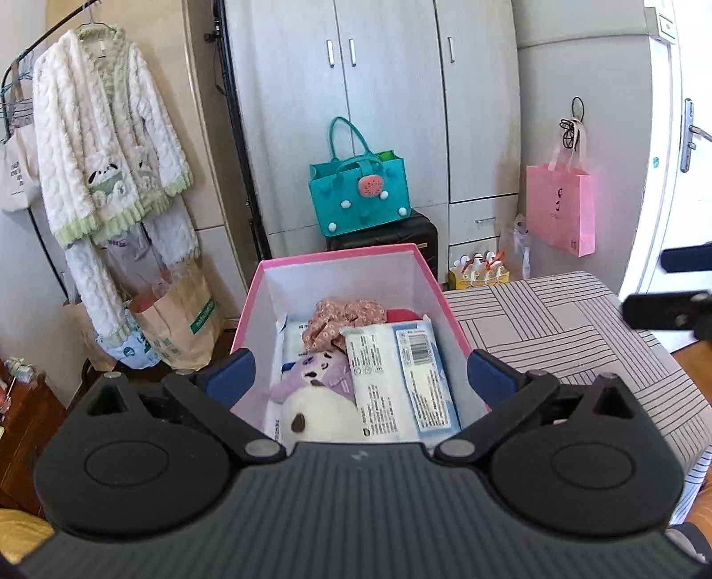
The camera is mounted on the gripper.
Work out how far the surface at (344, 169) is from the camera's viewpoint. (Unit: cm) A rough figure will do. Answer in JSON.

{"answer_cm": 96}

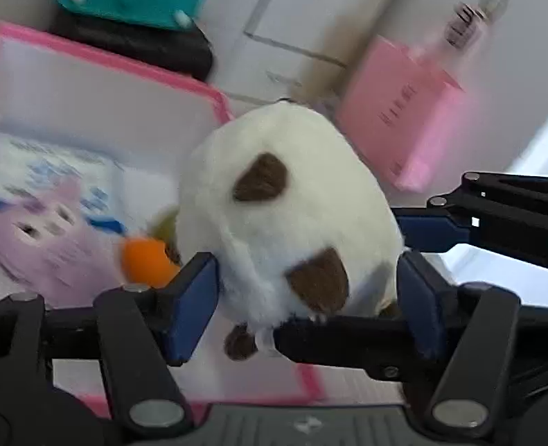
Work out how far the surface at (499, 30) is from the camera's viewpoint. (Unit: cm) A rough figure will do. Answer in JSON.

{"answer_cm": 101}

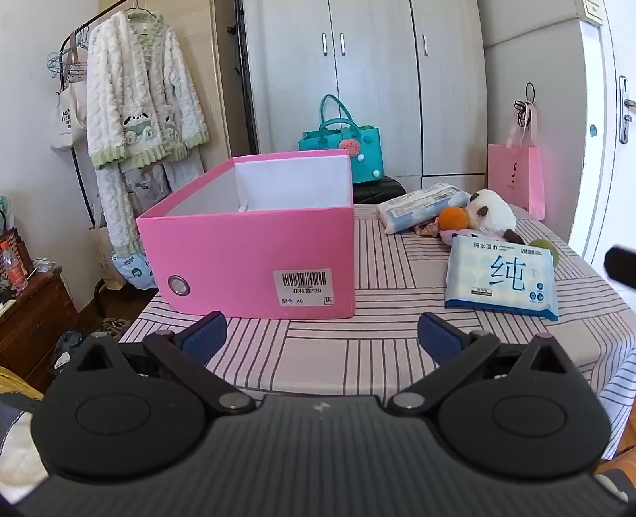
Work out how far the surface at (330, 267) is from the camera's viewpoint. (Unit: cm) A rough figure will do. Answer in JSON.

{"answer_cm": 25}

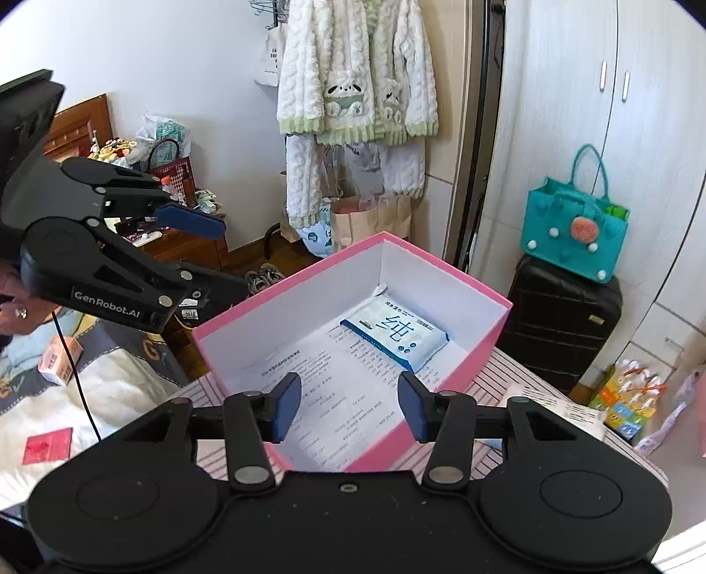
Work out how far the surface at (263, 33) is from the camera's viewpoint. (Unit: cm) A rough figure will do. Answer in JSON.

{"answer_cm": 104}

